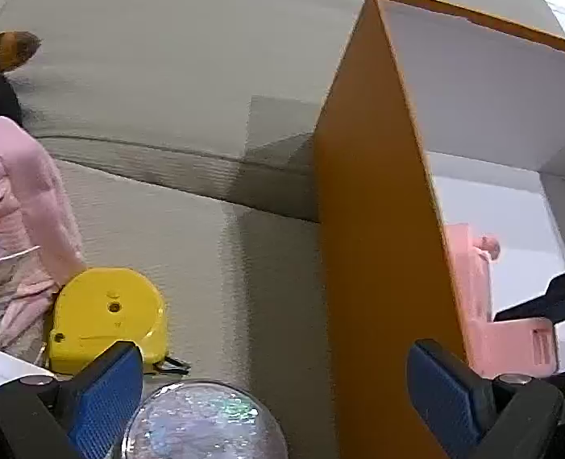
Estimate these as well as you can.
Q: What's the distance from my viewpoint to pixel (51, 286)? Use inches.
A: Depth: 10.3 in.
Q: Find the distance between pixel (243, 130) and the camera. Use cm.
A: I'd say 38.3 cm.
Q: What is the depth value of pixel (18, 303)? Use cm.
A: It's about 24.7 cm away.
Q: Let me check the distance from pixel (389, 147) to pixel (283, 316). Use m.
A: About 0.102 m, straight-line.
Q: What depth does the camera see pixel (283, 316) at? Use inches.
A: Roughly 12.0 in.
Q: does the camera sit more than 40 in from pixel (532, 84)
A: nope
